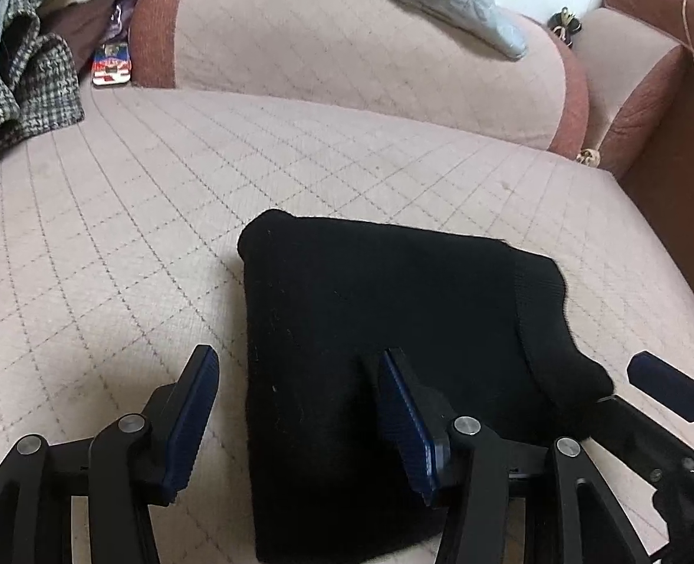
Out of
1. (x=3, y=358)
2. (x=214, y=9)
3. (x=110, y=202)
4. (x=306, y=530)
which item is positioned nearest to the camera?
(x=306, y=530)

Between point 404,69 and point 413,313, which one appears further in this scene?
point 404,69

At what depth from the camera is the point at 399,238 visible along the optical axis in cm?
18.2

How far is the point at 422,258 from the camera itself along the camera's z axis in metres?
0.178

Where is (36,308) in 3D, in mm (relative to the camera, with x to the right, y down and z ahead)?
(-180, 18, 155)

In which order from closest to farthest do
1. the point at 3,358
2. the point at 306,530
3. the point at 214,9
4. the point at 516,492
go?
the point at 516,492
the point at 306,530
the point at 3,358
the point at 214,9

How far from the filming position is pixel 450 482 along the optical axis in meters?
0.069

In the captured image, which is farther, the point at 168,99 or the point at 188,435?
the point at 168,99

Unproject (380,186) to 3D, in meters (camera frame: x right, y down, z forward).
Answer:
(0.031, -0.085, 0.317)

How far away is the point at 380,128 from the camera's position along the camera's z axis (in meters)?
0.406

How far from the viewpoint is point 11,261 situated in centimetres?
16.7

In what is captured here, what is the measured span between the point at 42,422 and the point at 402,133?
1.448 feet

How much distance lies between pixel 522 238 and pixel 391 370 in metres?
0.265

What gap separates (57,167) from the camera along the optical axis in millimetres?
242

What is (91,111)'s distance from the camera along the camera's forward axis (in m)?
0.321

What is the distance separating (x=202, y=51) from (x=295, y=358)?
469 mm

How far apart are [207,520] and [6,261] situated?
0.213m

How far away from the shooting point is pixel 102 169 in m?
0.253

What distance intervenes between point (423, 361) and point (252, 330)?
0.073 meters

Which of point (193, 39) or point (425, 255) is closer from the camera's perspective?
point (425, 255)

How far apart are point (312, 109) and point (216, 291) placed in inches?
11.98

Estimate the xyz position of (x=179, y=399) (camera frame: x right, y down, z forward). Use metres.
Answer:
(-0.043, 0.031, 0.084)

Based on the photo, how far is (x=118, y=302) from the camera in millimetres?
177
